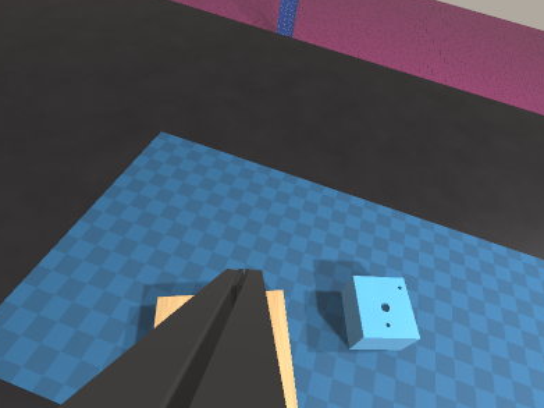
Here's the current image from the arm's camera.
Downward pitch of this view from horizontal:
52°
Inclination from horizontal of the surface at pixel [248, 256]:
0°
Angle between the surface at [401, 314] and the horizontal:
0°
